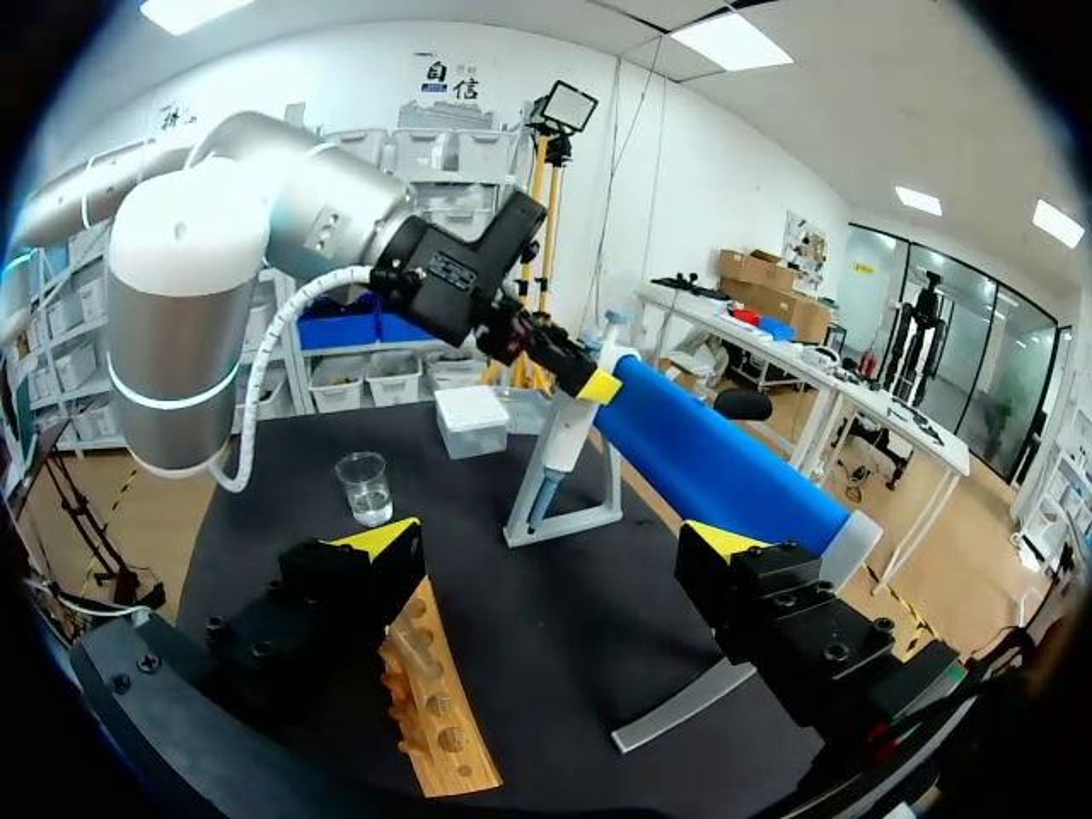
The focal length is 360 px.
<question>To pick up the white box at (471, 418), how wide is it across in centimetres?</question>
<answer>Width-wise, the white box at (471, 418) comes in at 11.4 centimeters.</answer>
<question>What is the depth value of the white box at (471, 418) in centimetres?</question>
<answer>Seen from the camera, the white box at (471, 418) lies at a depth of 57.1 centimeters.</answer>
